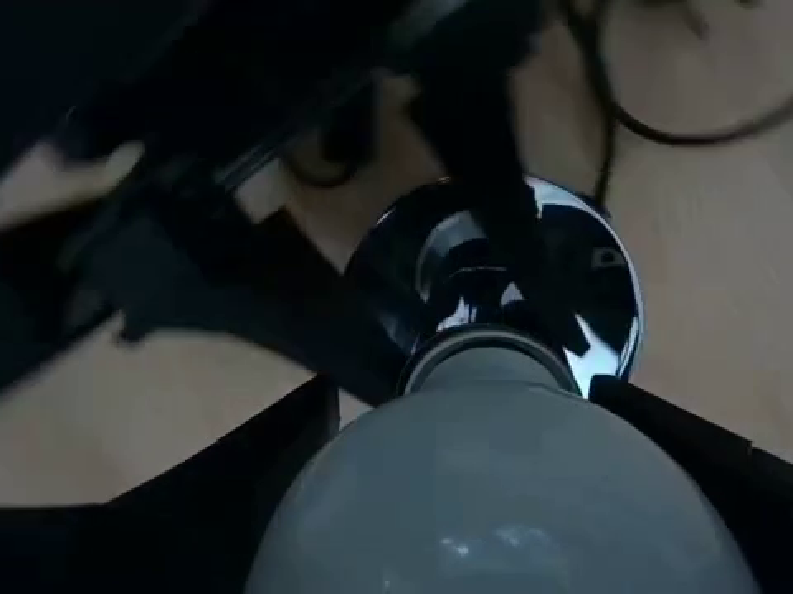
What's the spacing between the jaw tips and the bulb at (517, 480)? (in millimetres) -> 56
